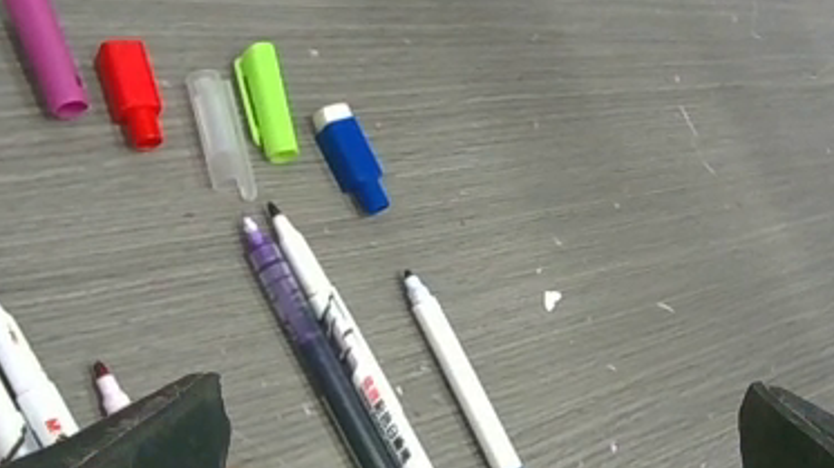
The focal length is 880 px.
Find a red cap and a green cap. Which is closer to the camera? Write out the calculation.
Red cap: at (124, 66), depth ≈ 26.8 cm
Green cap: at (258, 70), depth ≈ 29.8 cm
Depths: 26.8 < 29.8
Closer to the camera: red cap
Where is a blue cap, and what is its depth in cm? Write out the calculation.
Pixel: (343, 139)
Endpoints: (325, 107), (377, 211)
Apparent span = √((377 − 325)² + (211 − 107)²) = 116 px
Real span ≈ 4.1 cm
Distance from the camera = focal length × real span ÷ apparent span = 880 × 4.1 ÷ 116 = 31.1 cm
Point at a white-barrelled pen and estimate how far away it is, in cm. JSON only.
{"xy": [501, 457], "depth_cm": 30.3}
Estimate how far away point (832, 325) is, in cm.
46.0
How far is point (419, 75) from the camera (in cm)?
35.2
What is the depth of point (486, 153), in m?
0.359
